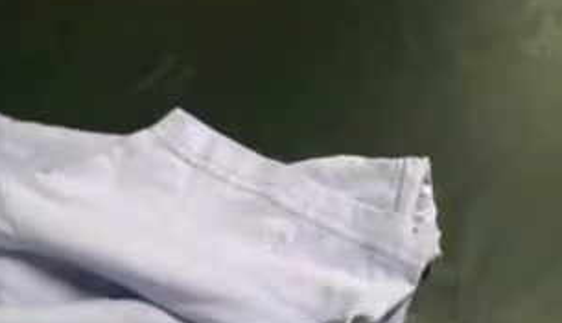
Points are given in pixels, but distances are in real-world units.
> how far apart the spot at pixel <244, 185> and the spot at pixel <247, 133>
6.7 cm
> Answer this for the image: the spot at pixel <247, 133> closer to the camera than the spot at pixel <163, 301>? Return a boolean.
false
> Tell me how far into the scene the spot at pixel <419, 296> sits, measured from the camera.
26.8 cm
